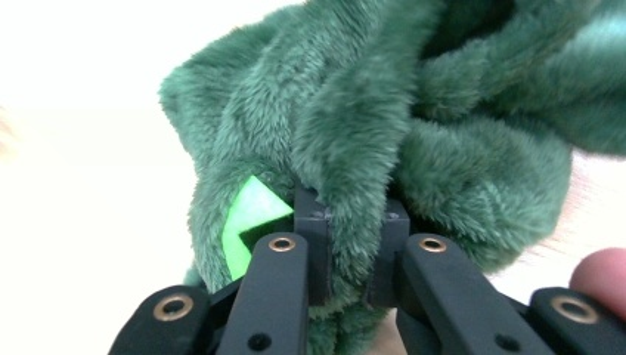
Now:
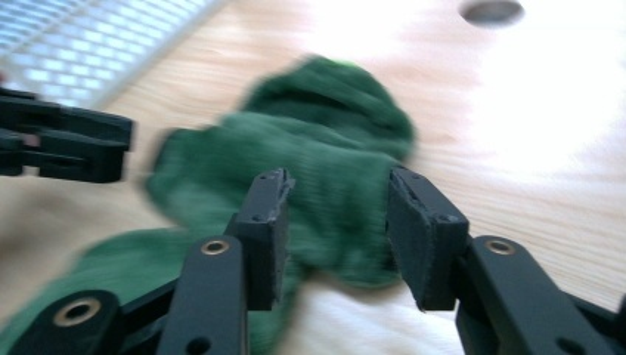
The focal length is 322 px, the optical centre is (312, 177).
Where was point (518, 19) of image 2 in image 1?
out of view
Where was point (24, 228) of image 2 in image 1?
out of view
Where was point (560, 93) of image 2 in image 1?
out of view
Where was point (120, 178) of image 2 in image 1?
moved
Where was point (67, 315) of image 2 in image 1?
on the gripper
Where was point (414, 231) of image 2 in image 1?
on the gripper
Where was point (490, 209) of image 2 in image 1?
out of view
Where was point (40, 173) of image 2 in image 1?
moved
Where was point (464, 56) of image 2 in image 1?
out of view
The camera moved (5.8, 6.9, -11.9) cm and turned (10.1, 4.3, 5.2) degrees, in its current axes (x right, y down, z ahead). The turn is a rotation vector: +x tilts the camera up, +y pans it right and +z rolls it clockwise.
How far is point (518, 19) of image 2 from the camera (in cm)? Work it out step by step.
Same point in image 1: out of view, so can't triangulate
Depth ≈ 27.1 cm
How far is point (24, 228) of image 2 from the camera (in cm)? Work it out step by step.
Same point in image 1: out of view, so can't triangulate
Depth ≈ 23.6 cm
